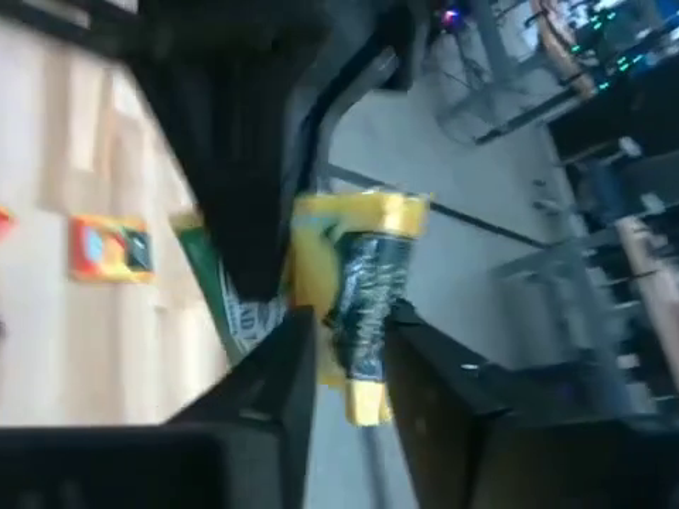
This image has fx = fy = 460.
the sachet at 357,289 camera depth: 11.5 centimetres
